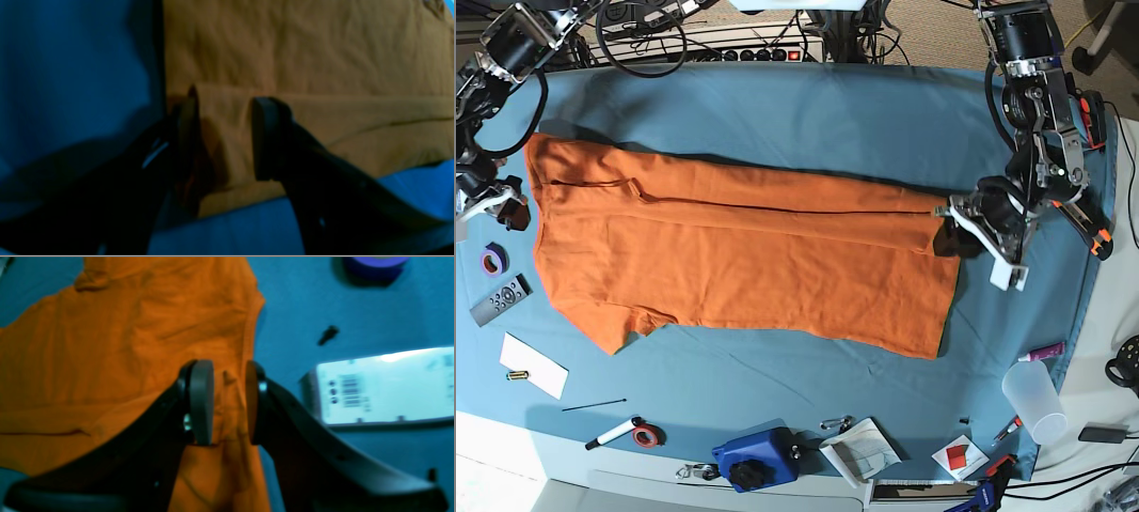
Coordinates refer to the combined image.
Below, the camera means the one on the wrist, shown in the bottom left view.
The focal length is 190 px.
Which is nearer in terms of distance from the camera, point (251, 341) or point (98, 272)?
point (251, 341)

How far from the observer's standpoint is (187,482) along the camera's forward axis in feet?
0.580

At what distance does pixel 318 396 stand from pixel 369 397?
0.032 m

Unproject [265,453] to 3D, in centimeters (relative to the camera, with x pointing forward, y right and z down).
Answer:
(16.4, 3.2, 5.8)

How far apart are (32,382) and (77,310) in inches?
4.64

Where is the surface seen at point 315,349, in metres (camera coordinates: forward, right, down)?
(0.161, 0.073, -0.029)

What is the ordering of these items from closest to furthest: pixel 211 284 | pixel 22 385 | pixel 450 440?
pixel 450 440
pixel 211 284
pixel 22 385

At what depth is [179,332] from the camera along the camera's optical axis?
0.198 metres

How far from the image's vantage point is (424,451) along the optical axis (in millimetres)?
135

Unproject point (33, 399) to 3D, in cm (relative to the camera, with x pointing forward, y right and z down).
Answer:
(25.7, -25.9, 2.0)

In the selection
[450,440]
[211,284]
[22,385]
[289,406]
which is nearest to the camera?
[289,406]

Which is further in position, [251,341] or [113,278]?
[113,278]

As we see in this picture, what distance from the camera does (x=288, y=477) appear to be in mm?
78

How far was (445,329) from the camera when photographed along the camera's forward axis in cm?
13.6

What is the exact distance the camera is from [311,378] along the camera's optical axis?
150 millimetres

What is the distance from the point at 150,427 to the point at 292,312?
6.02 inches

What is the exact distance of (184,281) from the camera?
201mm

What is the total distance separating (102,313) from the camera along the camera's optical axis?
0.768 ft

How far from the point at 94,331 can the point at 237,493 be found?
0.244 meters

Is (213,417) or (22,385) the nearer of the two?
(213,417)

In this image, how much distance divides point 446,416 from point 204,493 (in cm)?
18.3

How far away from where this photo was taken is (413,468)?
0.136 m

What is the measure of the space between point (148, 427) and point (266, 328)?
13.9 cm
